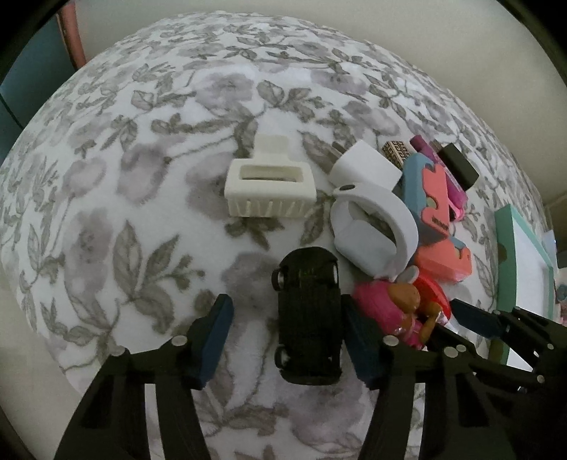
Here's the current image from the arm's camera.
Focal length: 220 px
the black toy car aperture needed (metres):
0.030
